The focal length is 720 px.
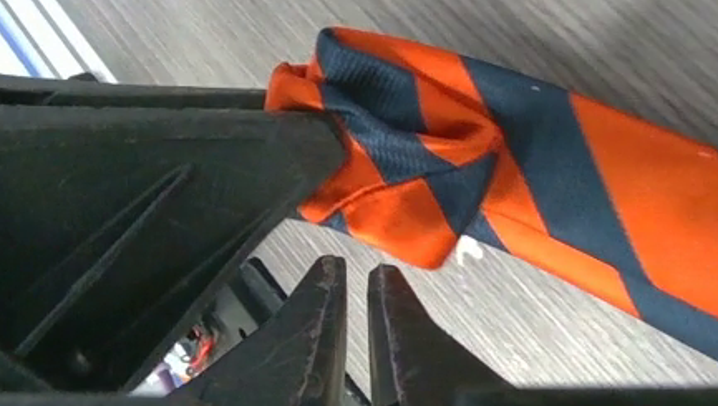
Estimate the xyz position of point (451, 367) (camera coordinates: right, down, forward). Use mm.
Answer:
(11, 20, 88)

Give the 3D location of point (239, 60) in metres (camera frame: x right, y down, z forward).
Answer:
(-0.042, -0.050, 0.251)

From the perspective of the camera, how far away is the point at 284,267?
28.6 cm

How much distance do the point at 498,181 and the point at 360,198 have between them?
32 mm

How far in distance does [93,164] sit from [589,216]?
0.337 feet

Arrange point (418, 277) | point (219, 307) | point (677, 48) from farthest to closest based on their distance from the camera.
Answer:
point (219, 307) > point (418, 277) > point (677, 48)

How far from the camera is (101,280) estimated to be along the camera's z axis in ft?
0.48

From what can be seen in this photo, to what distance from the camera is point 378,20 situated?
19.6 cm

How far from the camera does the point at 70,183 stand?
0.453 ft

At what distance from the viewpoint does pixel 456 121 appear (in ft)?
0.51

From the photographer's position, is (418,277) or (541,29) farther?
(418,277)

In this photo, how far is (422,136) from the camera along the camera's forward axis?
6.09 inches

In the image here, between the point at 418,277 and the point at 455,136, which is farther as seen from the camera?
the point at 418,277

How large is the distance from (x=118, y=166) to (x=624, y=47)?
0.11 m

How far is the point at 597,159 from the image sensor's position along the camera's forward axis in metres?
0.15

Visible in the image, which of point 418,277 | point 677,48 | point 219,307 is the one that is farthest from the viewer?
point 219,307

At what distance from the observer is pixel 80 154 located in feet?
0.45

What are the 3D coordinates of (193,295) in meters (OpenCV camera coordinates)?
(-0.036, 0.020, 0.156)

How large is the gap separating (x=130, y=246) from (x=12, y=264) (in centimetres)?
2.2

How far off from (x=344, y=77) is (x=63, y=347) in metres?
0.08

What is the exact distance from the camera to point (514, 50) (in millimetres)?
169

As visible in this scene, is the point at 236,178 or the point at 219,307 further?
the point at 219,307

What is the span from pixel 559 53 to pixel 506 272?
66 millimetres
